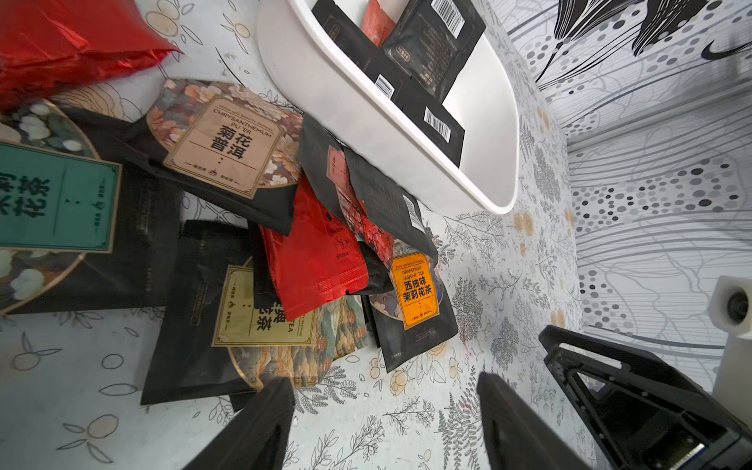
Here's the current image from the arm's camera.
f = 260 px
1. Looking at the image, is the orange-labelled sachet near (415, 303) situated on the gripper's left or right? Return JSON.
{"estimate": "right"}
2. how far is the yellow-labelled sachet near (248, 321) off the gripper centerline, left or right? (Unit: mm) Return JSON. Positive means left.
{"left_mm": 68}
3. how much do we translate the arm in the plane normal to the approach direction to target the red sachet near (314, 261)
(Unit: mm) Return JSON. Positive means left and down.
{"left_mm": 34, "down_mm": -14}
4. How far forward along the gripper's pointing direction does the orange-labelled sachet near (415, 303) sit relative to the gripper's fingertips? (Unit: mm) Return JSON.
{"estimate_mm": 96}
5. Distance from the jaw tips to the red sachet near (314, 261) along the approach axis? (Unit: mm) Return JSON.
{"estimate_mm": 56}
